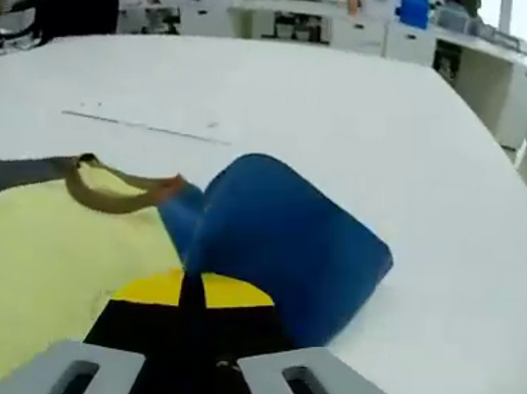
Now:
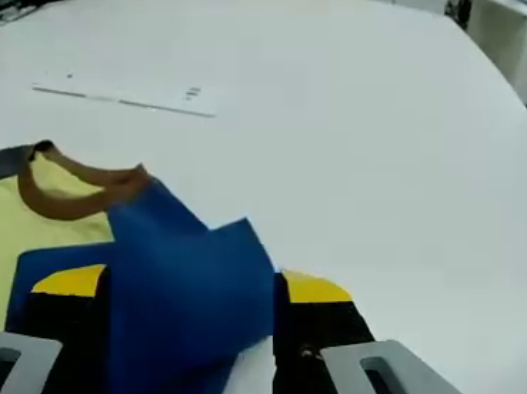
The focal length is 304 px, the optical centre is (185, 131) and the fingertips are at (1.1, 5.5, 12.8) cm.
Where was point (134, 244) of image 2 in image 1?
[185, 234]
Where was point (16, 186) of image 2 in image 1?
[64, 186]
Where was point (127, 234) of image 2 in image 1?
[177, 226]
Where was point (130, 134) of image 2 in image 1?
[162, 154]
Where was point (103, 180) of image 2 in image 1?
[145, 185]
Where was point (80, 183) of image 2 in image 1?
[126, 186]
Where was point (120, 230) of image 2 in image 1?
[170, 222]
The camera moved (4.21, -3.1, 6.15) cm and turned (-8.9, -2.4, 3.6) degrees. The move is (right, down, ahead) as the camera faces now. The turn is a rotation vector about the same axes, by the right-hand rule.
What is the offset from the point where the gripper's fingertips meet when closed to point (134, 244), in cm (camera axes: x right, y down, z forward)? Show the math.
Match in image 1: (185, 234)
Lens distortion: small
With the camera's turn undone = (185, 234) rotated by (8.9, 2.4, -3.6) degrees = (202, 183)
Shift in x = 202 - 134 = 68 px
Pixels from centre = 202 - 185 = 17 px
Depth = (focal length * move right - pixels from centre * move ahead) / shift = (304 * 4.21 - 17 * 6.15) / 68 = (1279.84 - 104.55) / 68 = 1175.29 / 68 = 17.3 cm
Right of the camera ≈ -3.0 cm
Down from the camera ≈ 6.9 cm
Offset = (right, down, depth) - fingertips = (-3.0, 6.9, 17.3) - (1.1, 5.5, 12.8) = (-4.1, 1.4, 4.5) cm
Is that point where the fingertips would close? no
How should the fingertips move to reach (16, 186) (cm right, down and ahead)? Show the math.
Match in image 1: (64, 186)
Lens distortion: too large to triangulate
Depth ≈ 24.0 cm
Right of the camera ≈ -15.2 cm
Down from the camera ≈ 4.9 cm
Offset = (right, down, depth) - fingertips = (-15.2, 4.9, 24.0) - (1.1, 5.5, 12.8) = (-16.3, -0.6, 11.2) cm
Is that point where the fingertips would close? no
